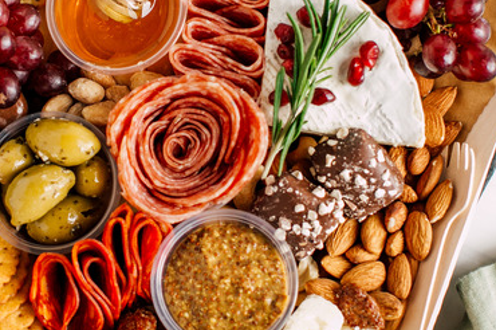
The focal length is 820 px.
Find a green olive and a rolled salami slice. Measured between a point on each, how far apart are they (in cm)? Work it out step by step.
Green olive: at (65, 220), depth ≈ 39.2 cm
Rolled salami slice: at (185, 144), depth ≈ 40.5 cm
Offset in the image plane ≈ 6.8 cm
Depth offset = 40.5 − 39.2 = 1.3 cm
Distance = √(offset in the image plane² + depth offset²) = √(6.8² + 1.3²) = 6.9 cm
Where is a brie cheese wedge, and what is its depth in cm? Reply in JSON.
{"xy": [351, 102], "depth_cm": 40.1}
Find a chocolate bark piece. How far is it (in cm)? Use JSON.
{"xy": [299, 212], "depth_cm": 38.8}
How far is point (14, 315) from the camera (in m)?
0.39
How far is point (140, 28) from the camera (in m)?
0.42
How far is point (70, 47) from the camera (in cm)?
41.1
